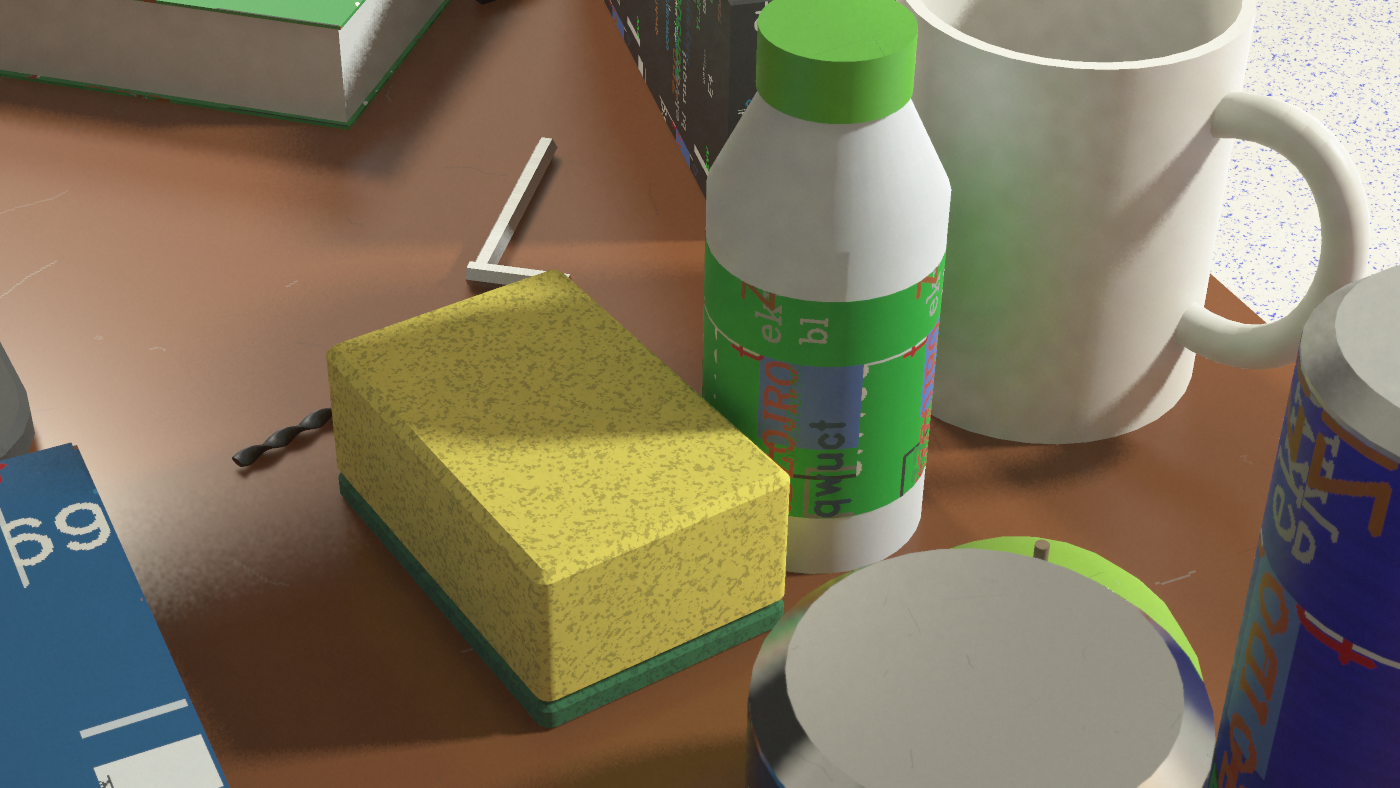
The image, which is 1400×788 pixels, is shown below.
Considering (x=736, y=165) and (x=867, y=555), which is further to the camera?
(x=867, y=555)

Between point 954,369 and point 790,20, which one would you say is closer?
point 790,20

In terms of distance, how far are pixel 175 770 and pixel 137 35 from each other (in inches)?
11.60

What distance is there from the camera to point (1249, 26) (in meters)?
0.474

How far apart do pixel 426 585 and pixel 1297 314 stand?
19.3 cm

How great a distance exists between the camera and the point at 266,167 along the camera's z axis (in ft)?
1.983

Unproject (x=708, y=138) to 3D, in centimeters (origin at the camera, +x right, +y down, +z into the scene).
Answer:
(0.2, -6.5, 58.1)

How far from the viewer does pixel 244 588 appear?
47.0cm

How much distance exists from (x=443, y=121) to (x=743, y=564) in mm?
225

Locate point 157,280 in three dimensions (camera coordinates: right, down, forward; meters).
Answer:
(-0.133, -0.028, 0.561)

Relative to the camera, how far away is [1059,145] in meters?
0.468

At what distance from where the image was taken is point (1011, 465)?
507 millimetres

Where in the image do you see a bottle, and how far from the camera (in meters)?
(830, 276), 0.432 meters

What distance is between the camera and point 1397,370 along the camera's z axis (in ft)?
1.009

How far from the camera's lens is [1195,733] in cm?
25.4

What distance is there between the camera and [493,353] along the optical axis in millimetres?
470

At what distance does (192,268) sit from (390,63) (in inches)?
4.32

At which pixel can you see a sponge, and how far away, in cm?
[559,493], 43.4 cm

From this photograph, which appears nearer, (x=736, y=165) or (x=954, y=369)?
(x=736, y=165)
